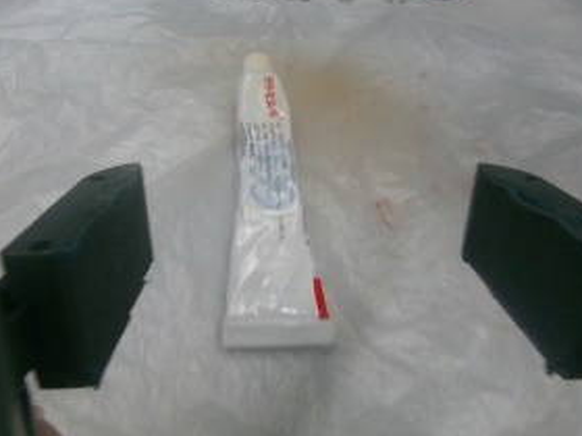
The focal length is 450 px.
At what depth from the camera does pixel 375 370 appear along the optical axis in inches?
5.50

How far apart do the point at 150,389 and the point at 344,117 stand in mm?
143

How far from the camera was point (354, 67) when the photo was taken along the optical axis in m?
0.24

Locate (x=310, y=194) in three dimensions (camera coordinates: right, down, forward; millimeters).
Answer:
(8, -9, 179)

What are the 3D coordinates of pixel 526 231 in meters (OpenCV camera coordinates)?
(0.045, 0.003, 0.087)

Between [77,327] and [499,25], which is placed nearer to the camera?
[77,327]

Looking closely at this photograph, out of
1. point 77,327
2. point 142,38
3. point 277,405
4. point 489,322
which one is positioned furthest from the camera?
point 142,38

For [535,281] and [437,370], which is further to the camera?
[437,370]

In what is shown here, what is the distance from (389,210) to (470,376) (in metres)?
0.07

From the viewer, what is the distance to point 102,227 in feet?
0.27

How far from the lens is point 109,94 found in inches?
7.71

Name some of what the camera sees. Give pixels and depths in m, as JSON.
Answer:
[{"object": "small white tube", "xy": [271, 243], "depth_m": 0.152}]

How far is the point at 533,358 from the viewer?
0.15 meters

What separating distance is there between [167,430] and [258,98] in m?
0.13

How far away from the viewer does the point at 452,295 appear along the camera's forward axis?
0.16 metres

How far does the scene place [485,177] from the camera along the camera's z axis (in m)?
0.10

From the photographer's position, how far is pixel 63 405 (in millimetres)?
121
